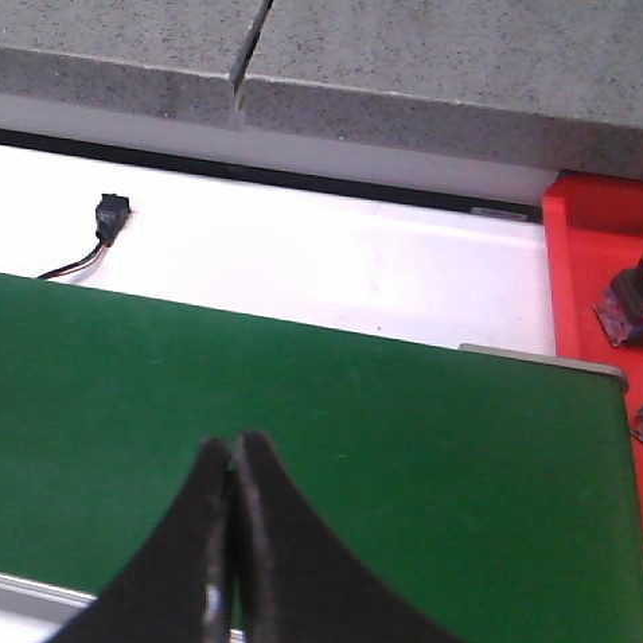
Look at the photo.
(1) To grab the black plug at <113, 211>, should the gripper move toward the right or left side of the image?
Solution: left
(2) After the wrist spins the camera 180 degrees about its viewing axis, where does the black plug appear, left or right?
Solution: right
(3) If the robot turned its wrist camera as little as possible so that the red tray at <597, 215> ended up dead centre, would it turn right or left?
Solution: right
